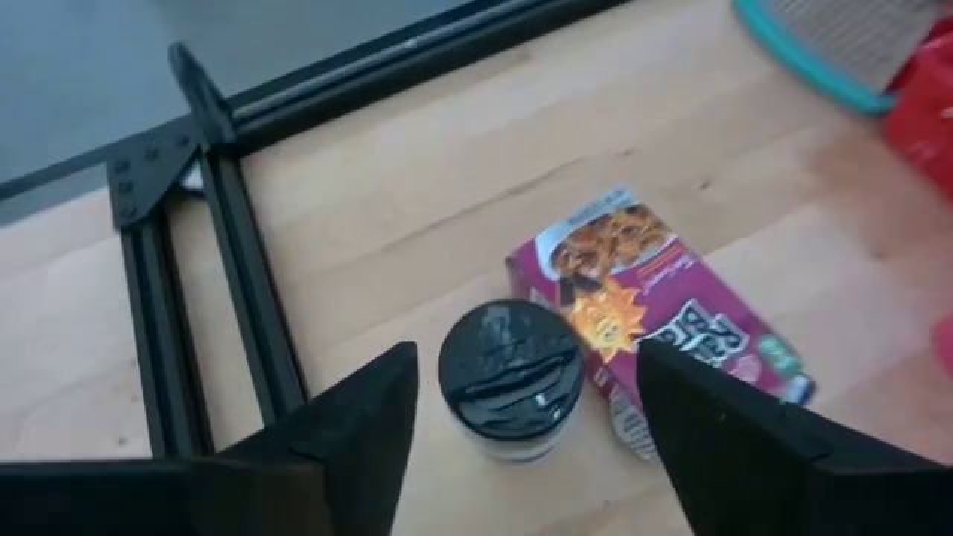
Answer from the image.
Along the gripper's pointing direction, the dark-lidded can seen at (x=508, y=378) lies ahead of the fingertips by 4 centimetres.
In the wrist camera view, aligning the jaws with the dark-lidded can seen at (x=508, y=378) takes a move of 0 centimetres left and 3 centimetres down.
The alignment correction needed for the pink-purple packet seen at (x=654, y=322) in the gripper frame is 7 centimetres right and 4 centimetres down.
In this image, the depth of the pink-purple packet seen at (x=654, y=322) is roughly 22 centimetres.
